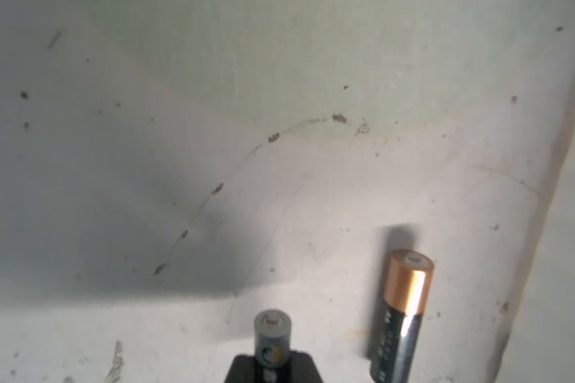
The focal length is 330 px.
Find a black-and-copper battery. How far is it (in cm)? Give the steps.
Pixel: (409, 264)
Endpoints: (382, 317), (420, 324)
Size in pixels = √((420 - 382)² + (324 - 317)²) = 39 px
Physical size ≈ 1.3 cm
Distance = focal length · physical size / size in pixels = 330 · 1.3 / 39 = 11.0 cm
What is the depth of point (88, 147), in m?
0.092
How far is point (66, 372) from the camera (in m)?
0.110
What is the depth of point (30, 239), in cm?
9.6
